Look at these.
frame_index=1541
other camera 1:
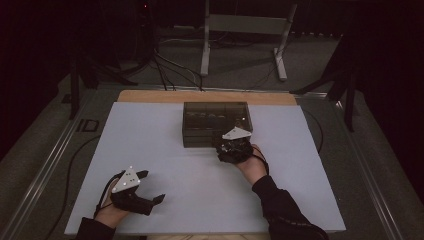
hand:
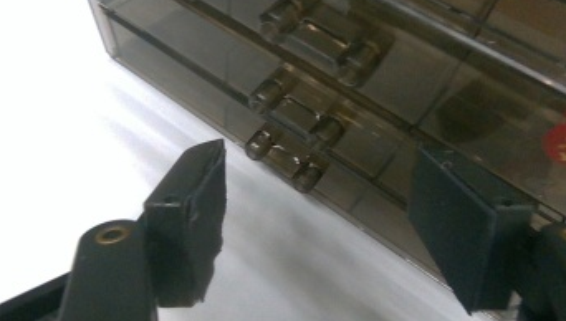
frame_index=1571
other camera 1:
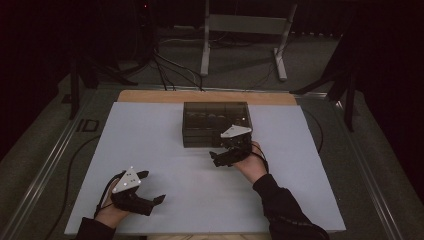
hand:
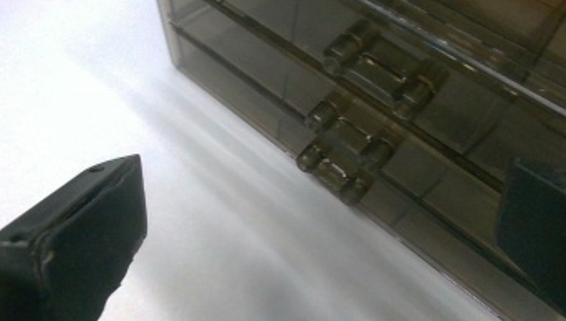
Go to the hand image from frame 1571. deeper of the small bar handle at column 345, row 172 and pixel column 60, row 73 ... pixel column 60, row 73
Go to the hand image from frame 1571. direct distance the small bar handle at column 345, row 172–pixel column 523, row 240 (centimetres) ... 8.8
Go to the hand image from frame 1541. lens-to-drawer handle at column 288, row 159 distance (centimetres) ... 15.8
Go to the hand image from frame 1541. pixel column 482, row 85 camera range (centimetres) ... 9.0
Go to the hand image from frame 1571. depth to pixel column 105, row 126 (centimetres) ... 18.9
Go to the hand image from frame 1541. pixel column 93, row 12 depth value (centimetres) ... 16.9
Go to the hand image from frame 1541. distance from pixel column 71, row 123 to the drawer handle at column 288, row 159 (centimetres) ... 10.6
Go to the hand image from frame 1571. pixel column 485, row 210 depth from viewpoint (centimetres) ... 12.5
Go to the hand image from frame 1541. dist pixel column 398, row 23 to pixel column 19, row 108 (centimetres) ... 17.5
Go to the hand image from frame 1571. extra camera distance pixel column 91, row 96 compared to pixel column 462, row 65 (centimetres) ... 10.0
